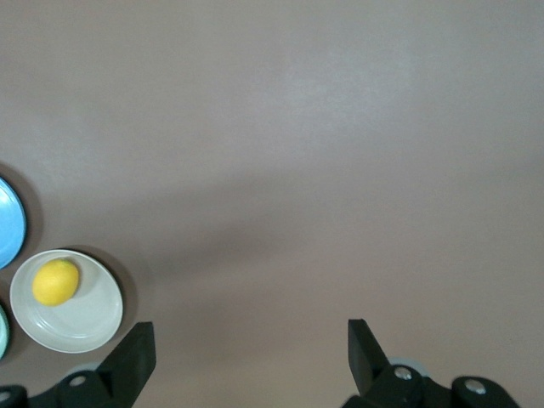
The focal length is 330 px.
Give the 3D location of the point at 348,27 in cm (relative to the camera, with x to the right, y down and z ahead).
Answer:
(11.3, -27.0, 49.6)

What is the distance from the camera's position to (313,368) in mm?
612

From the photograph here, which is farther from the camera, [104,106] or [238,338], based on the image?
[238,338]

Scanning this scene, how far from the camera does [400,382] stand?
9.9 centimetres

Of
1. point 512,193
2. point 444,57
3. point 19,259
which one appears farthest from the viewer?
point 19,259

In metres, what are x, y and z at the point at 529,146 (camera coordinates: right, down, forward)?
(0.412, -0.095, 0.525)

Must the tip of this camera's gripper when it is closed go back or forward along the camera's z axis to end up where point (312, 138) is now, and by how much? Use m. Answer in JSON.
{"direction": "forward", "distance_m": 0.366}

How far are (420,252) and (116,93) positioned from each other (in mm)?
568

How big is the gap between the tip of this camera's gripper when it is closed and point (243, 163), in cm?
39.9

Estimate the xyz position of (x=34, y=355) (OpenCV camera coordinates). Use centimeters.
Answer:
(-45.1, 28.3, 61.3)

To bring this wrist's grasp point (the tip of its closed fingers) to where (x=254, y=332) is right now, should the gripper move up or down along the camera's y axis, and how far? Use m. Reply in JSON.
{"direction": "down", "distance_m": 0.173}

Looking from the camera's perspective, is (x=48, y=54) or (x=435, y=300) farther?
(x=435, y=300)

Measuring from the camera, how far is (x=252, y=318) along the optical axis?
0.59 metres

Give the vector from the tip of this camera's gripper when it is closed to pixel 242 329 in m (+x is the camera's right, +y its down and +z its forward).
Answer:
(-0.047, 0.167, 0.435)

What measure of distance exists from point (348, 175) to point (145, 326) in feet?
1.47

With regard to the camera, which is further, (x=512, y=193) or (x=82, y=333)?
(x=82, y=333)

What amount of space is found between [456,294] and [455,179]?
0.21m

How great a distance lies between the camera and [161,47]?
0.51 meters

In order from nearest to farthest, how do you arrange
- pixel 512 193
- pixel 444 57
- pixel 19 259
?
pixel 444 57
pixel 512 193
pixel 19 259

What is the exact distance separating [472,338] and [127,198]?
2.171 feet

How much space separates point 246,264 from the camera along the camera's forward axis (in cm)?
57.5

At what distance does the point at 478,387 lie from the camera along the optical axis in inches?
3.67

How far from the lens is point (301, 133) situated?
0.53 metres

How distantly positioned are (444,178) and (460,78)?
157mm

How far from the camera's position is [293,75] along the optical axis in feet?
1.68

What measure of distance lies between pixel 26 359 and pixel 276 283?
497 mm

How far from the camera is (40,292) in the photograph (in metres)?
0.53
